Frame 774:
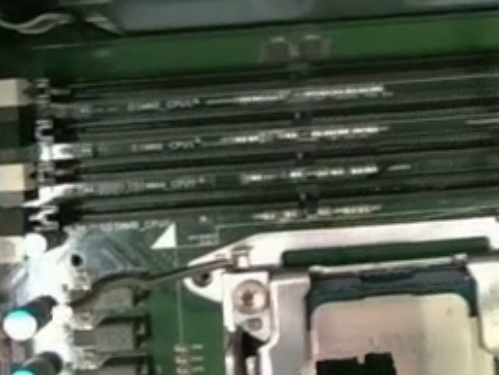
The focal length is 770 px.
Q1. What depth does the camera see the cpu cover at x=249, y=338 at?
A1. 0.202 m

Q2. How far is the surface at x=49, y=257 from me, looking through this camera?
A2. 0.207 m

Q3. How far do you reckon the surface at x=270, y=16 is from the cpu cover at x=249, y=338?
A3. 0.081 m

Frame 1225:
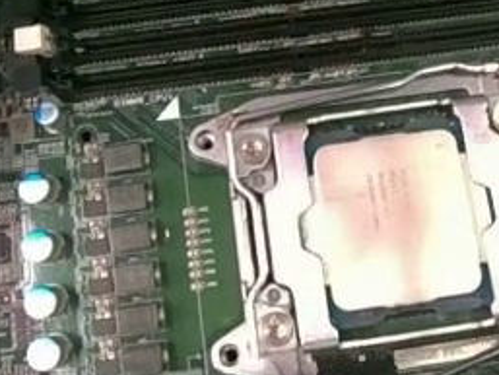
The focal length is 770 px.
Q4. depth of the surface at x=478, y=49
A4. 0.211 m

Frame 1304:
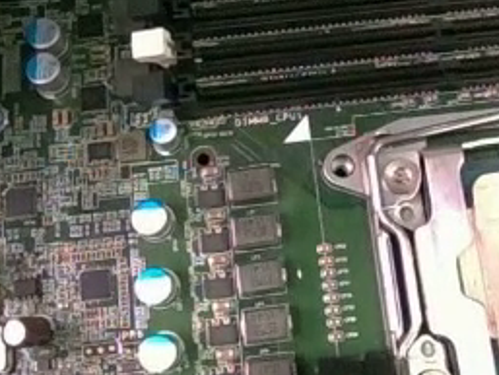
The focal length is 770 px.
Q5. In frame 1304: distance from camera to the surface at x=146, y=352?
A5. 0.169 m

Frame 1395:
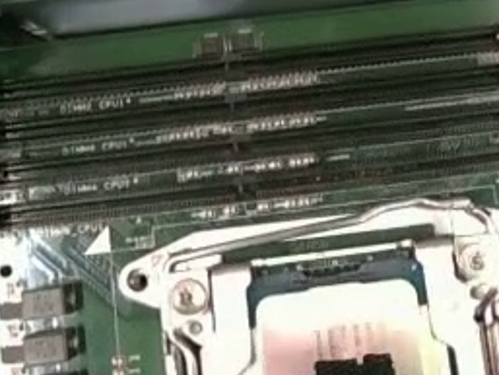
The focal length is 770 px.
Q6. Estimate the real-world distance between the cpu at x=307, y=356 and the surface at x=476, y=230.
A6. 0.051 m

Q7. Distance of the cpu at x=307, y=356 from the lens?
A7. 0.184 m

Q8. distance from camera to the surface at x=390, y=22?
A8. 0.193 m

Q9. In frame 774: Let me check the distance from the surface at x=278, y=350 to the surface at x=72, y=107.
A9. 0.080 m

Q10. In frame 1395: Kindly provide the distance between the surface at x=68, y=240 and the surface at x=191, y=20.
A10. 0.062 m

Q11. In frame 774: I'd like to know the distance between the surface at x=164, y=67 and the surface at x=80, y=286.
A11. 0.060 m

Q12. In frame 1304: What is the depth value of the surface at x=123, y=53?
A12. 0.190 m

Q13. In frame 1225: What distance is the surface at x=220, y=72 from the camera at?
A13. 0.212 m

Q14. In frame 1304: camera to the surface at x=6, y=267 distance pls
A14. 0.182 m

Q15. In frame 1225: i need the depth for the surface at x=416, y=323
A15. 0.200 m

